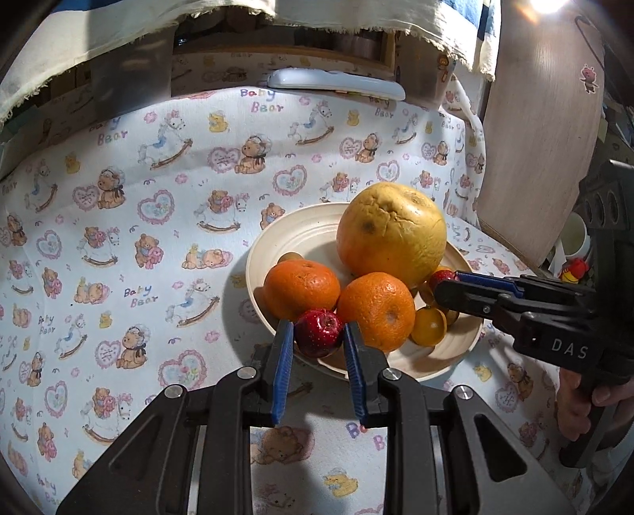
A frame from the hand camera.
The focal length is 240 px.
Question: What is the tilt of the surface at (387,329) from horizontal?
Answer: 45°

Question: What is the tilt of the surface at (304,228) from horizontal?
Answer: 33°

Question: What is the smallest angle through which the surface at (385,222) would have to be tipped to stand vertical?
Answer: 42°

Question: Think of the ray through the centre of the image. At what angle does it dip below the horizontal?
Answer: 41°

